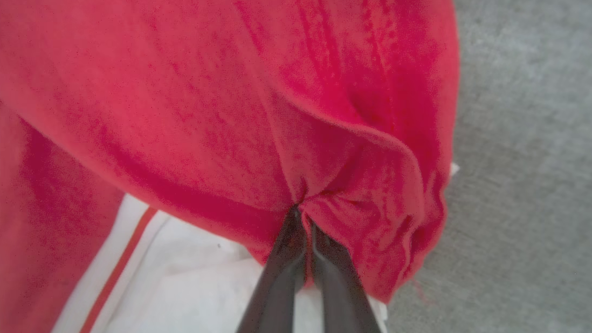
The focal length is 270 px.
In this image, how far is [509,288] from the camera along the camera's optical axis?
0.071m

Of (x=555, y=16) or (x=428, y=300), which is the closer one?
(x=555, y=16)

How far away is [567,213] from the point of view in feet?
0.200

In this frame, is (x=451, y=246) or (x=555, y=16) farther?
(x=451, y=246)

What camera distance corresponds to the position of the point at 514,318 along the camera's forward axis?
7.4cm

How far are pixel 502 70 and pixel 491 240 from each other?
4.3 cm

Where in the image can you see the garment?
[173, 79]

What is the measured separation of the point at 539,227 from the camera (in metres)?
0.064

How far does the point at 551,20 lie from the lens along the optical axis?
0.050m

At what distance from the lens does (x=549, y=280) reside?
0.067 meters

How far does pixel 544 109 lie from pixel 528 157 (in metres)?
0.011

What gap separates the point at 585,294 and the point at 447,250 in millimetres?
37

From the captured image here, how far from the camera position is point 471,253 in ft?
0.231

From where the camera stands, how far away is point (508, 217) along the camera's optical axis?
0.065 m

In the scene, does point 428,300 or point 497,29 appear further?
point 428,300

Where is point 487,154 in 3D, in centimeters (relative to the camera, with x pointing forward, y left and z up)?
(6.1, -4.5, 0.3)

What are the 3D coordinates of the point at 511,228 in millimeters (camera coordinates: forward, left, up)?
(65, -55, -16)

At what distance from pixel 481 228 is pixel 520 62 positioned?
0.040 m
